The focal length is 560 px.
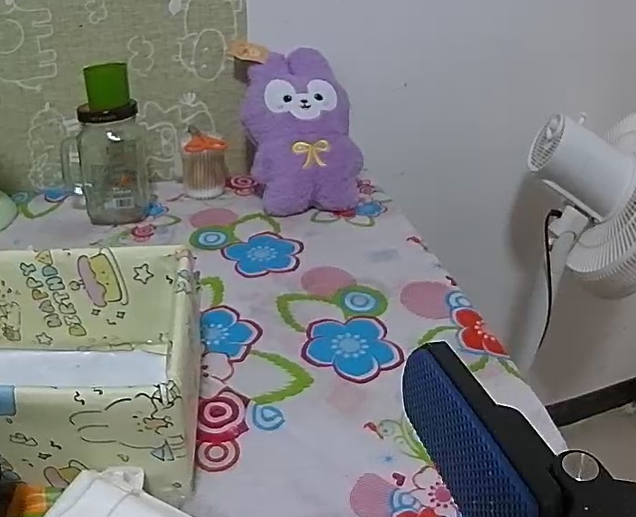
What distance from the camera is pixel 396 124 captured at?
31.45 inches

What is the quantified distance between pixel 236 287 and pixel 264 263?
0.054m

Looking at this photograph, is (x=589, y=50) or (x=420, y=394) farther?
(x=589, y=50)

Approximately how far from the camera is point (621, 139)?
2.470 feet

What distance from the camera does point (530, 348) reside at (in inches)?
42.57

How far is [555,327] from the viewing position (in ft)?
3.604

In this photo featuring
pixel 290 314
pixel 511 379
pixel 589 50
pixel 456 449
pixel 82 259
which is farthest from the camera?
pixel 589 50

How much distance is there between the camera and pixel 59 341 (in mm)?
388

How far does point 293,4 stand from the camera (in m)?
0.685

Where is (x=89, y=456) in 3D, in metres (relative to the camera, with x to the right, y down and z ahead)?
(-0.115, 0.109, 0.266)

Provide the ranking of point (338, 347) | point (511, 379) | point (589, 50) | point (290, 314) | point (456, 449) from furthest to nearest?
point (589, 50) → point (290, 314) → point (338, 347) → point (511, 379) → point (456, 449)

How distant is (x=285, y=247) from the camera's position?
584mm

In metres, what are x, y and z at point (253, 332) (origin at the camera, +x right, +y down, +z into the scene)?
(-0.051, 0.061, 0.455)

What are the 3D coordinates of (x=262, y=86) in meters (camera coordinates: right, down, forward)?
(-0.066, -0.213, 0.666)

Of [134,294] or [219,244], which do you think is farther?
[219,244]

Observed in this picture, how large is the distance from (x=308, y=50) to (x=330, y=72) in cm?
4.3

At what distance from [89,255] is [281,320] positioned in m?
0.175

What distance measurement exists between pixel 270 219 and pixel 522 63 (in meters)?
0.491

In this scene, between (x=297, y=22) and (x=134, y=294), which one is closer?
(x=134, y=294)

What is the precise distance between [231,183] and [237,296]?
0.283m

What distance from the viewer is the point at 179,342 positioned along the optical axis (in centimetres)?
28.5

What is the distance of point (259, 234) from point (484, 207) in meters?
0.458

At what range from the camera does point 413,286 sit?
0.524 m
